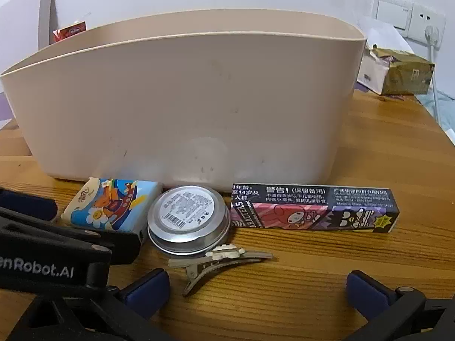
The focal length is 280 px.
> If the tissue pack slid into the hair clip, which way would the hair clip get knocked from the camera's view, left or right?
right
> Is it true or false that the tissue pack lies on the side of the hair clip opposite the right?
true
